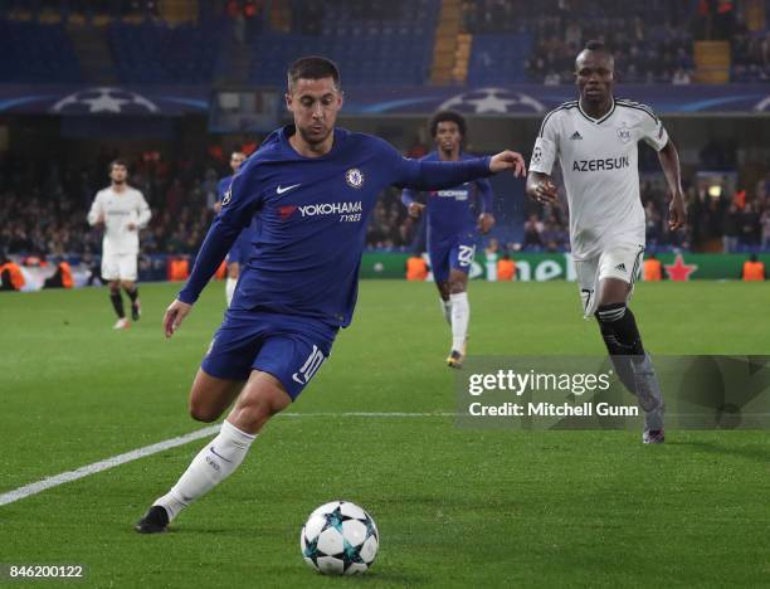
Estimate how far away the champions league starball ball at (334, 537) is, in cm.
581.2
